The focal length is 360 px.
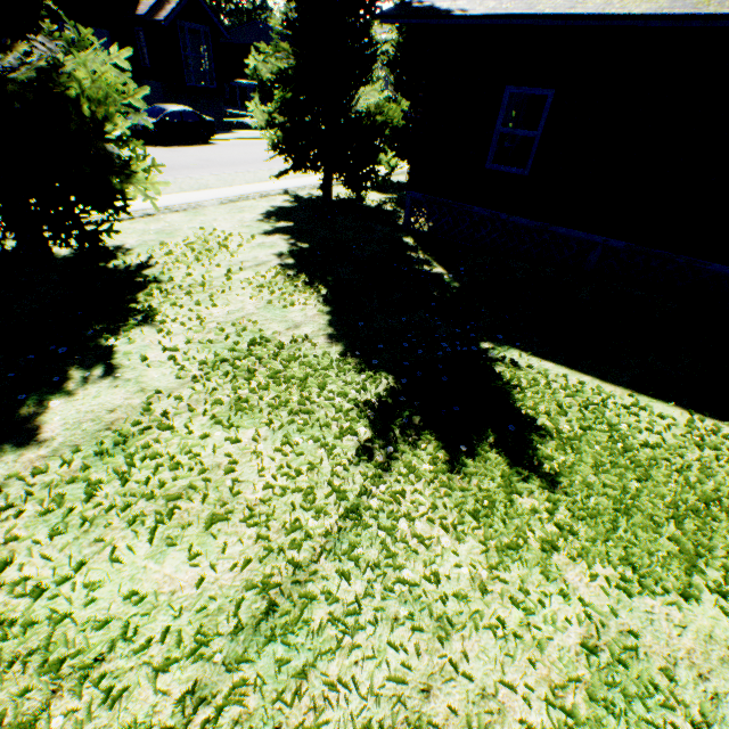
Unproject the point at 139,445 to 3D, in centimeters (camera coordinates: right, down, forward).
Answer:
(-231, 84, 375)

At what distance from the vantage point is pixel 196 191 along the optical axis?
11.8m

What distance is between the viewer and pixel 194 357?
16.2 feet

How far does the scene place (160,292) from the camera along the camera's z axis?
629cm

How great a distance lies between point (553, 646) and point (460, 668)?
0.73 metres

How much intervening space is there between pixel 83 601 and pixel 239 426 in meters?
1.87

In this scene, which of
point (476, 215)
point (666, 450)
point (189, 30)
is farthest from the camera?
point (189, 30)

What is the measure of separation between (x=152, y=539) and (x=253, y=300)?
435cm

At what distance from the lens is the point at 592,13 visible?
5832mm

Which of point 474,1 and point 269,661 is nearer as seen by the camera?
point 269,661

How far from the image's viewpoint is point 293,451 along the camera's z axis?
3.84m

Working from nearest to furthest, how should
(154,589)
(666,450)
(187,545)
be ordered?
(154,589) < (187,545) < (666,450)

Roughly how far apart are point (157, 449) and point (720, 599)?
17.2 feet

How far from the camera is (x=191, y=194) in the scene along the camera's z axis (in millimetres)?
11500

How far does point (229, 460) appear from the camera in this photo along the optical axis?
143 inches

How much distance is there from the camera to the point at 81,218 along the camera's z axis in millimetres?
5883

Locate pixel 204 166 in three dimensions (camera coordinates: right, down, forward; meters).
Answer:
(-6.88, -8.50, 15.68)

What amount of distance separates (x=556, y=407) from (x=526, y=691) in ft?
10.7

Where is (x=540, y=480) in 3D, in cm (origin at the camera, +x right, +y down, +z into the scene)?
(187, 123, 386)

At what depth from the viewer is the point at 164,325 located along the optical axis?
17.9ft

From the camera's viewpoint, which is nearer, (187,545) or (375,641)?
(375,641)

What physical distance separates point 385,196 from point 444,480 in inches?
514

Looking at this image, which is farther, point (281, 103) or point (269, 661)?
point (281, 103)
